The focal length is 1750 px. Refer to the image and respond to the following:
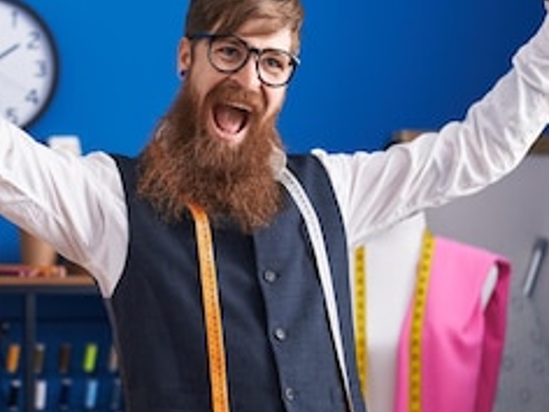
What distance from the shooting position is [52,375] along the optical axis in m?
4.53

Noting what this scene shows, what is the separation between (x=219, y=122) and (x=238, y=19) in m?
0.18

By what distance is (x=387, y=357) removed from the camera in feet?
14.2

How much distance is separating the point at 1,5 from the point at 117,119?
439mm

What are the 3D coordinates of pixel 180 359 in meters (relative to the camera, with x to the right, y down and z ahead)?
(-0.15, 0.25, 2.84)

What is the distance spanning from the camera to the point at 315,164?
10.1 feet

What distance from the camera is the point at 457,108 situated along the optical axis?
16.4 feet

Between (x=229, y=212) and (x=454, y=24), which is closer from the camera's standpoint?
(x=229, y=212)

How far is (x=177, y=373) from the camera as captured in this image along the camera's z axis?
9.31 feet

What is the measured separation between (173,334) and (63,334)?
1.78 meters

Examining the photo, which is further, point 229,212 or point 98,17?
point 98,17

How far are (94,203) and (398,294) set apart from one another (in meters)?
1.57

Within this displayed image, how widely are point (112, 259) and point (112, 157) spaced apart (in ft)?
0.68

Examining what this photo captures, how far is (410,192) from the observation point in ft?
10.3

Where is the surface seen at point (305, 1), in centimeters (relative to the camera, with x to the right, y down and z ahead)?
(8, -56, 489)

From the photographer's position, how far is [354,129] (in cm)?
491

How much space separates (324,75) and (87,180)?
2056 millimetres

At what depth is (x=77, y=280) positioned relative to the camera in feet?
13.7

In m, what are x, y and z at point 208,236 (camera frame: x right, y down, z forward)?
(-0.11, 0.05, 2.89)

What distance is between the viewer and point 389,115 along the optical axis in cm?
494
